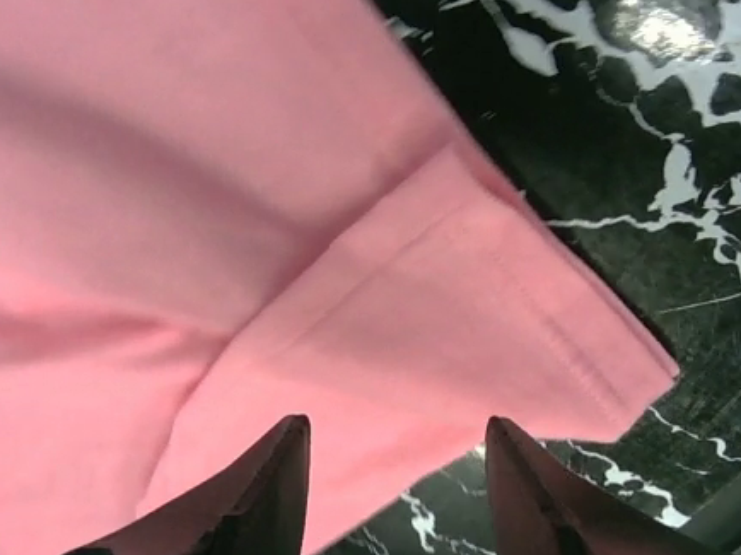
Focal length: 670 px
Counting only the direction the gripper points, the pink cloth @ <171, 209> is ahead of the jaw tips by 89 millimeters.
From the hand's current position, the pink cloth @ <171, 209> is to the left.
